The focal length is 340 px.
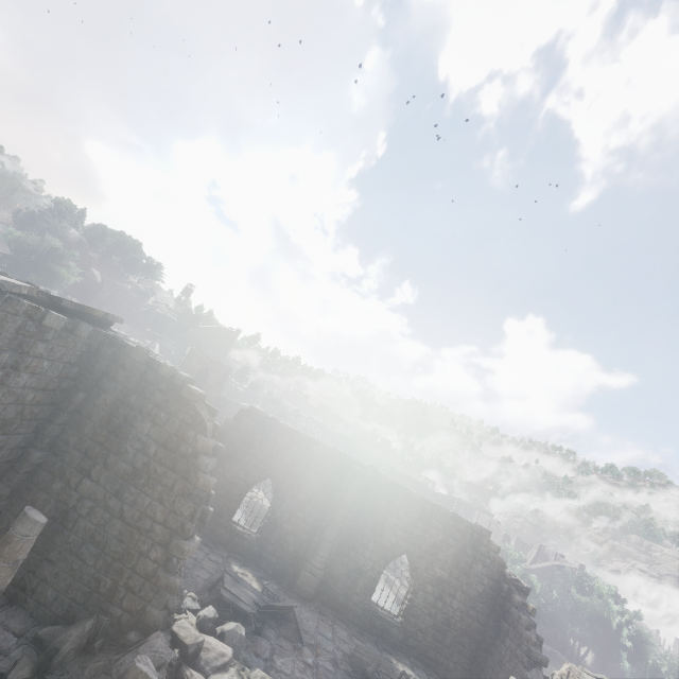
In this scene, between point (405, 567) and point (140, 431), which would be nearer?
point (140, 431)

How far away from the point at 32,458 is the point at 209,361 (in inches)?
1437

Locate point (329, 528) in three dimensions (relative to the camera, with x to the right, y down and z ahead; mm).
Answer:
(-523, 9823, 17609)

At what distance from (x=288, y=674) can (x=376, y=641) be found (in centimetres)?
705

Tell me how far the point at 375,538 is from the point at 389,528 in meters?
0.93

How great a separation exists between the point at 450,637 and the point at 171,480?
16633 mm

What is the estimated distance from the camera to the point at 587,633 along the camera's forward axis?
47.1 meters

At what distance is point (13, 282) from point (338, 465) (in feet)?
52.2

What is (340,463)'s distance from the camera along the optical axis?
18.9m

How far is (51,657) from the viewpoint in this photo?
305 inches

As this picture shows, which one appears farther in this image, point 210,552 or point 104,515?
point 210,552

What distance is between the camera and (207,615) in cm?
1069

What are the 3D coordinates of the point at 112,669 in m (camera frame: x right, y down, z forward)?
(-5.19, 7.57, 7.78)

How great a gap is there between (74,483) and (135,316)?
76.1 meters

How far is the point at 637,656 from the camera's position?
1784 inches

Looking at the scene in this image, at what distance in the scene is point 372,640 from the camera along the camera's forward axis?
16.2m

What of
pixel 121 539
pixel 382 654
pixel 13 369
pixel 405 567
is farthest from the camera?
pixel 405 567

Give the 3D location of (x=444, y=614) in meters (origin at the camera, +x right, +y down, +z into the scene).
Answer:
(5.28, 13.91, 17.16)

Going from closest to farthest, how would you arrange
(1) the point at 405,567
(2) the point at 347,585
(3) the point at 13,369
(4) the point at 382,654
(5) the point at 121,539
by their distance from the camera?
(3) the point at 13,369, (5) the point at 121,539, (4) the point at 382,654, (2) the point at 347,585, (1) the point at 405,567

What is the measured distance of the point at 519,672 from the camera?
1434cm

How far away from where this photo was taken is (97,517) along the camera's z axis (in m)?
9.24

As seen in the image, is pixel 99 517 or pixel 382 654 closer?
pixel 99 517

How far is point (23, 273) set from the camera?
51.5m
